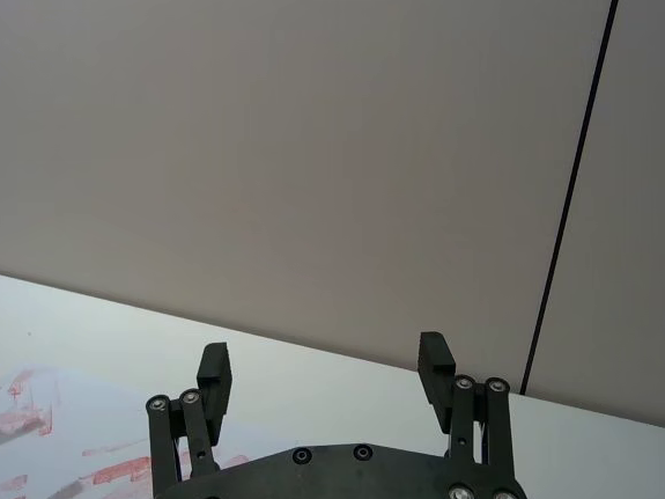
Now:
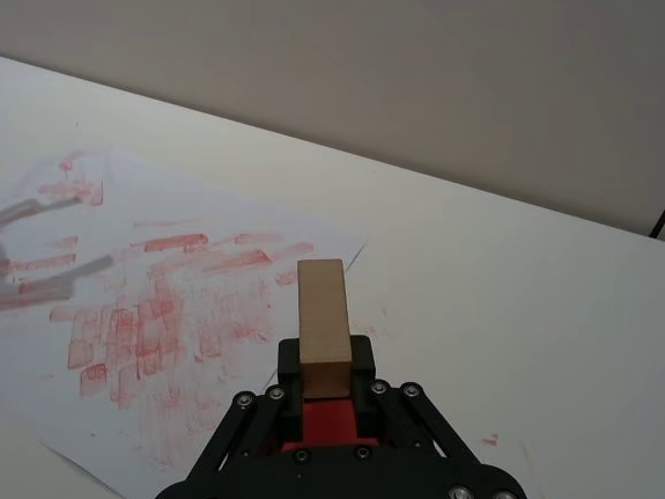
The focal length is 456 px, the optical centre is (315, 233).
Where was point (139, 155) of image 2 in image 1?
[86, 373]
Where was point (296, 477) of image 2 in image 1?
on the gripper
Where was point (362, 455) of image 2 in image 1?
on the gripper
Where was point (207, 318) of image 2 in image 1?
out of view
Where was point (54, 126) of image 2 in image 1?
[2, 345]
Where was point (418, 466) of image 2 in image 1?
on the gripper
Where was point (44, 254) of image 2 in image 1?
out of view
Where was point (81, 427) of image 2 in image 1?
out of view
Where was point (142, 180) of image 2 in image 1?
[90, 401]
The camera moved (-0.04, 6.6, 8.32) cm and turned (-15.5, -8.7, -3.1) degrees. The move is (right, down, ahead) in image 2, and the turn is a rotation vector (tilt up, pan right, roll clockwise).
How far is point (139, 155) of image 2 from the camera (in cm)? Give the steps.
In image 1: (86, 373)
Lens distortion: small
Without the rotation = (86, 373) rotated by (15.5, 8.7, 3.1) degrees = (171, 232)
Shift in y = 232 - 155 = 77 px
Pixels from centre = 232 - 233 = -1 px
Depth = (focal length × move down - pixels from centre × move ahead) / shift = (456 × 6.6 - (-1) × 8.32) / 77 = (3009.6 - (-8.32)) / 77 = 3017.92 / 77 = 39.2 cm
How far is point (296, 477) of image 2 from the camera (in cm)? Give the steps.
In image 1: it moves with the camera, so can't triangulate
Depth ≈ 10.5 cm
